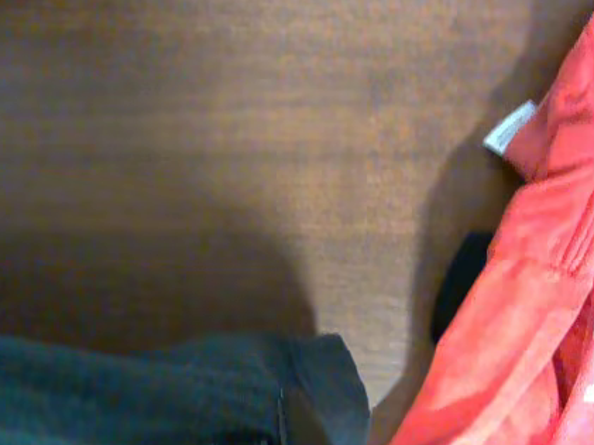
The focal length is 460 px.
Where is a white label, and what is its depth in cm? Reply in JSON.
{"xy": [497, 141], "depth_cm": 23.7}
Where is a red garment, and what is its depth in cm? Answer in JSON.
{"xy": [573, 397], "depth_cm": 19.4}
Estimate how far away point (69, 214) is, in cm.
25.3
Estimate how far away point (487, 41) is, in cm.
24.7
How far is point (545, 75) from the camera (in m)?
0.24
